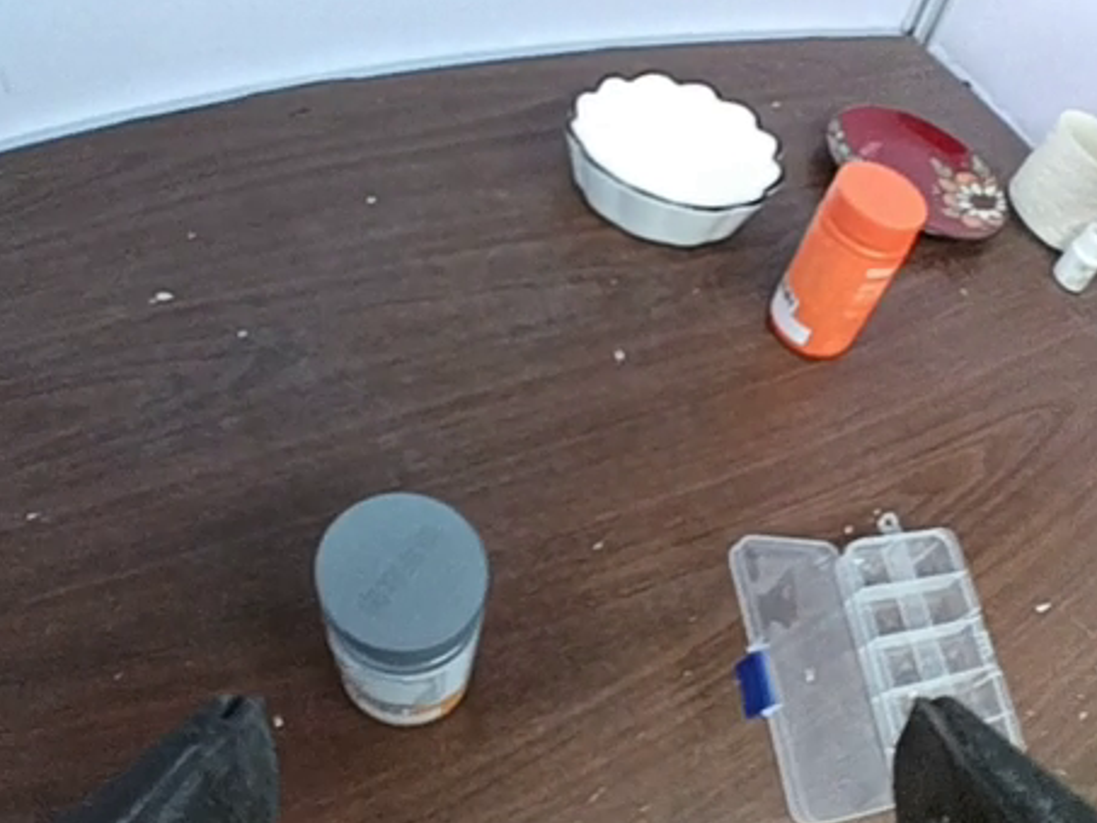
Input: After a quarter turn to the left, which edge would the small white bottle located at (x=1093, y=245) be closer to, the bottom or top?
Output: top
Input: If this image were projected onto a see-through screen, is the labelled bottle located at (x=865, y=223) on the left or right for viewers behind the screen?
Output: left
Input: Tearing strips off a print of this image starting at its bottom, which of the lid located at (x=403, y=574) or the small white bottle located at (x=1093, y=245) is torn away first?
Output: the lid
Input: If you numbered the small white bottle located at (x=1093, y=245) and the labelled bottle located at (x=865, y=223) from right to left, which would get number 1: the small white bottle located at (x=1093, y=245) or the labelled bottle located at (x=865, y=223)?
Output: the small white bottle
